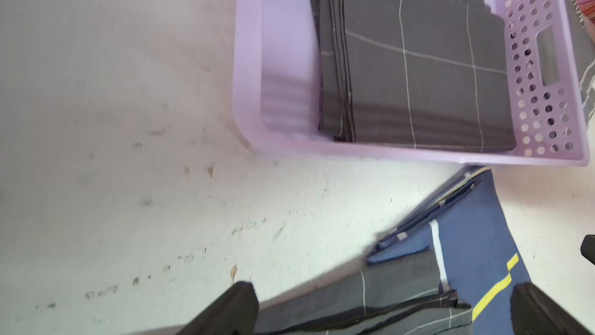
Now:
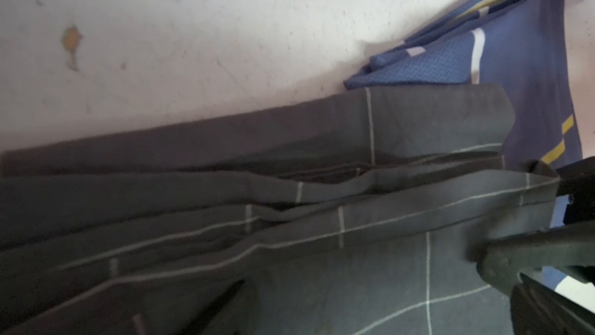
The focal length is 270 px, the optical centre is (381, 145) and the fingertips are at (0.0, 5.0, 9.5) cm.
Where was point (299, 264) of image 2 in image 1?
out of view
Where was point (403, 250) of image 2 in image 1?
out of view
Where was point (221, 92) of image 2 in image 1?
[288, 282]
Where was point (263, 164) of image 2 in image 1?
[307, 320]
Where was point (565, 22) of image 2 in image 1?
[498, 195]
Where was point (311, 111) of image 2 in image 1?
[332, 286]
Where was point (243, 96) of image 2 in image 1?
[297, 282]
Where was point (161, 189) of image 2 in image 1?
out of view
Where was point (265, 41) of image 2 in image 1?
[309, 250]
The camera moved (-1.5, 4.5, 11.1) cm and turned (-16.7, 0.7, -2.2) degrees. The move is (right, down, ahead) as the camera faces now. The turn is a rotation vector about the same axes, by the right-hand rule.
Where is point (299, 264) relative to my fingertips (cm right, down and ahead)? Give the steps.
In image 1: out of view, so can't triangulate
Estimated depth ≈ 9.8 cm
Right of the camera ≈ -3.0 cm
Down from the camera ≈ 4.1 cm
Offset = (right, down, depth) - fingertips = (-3.0, 4.1, 9.8) - (0.0, 5.0, 9.5) = (-3.0, -0.9, 0.3) cm
Would closing now pinch that exact spot? maybe
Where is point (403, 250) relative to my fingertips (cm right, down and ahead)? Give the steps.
In image 1: out of view, so can't triangulate
Estimated depth ≈ 11.6 cm
Right of the camera ≈ 0.9 cm
Down from the camera ≈ 4.2 cm
Offset = (right, down, depth) - fingertips = (0.9, 4.2, 11.6) - (0.0, 5.0, 9.5) = (0.9, -0.8, 2.1) cm
Would closing now pinch that exact spot? no
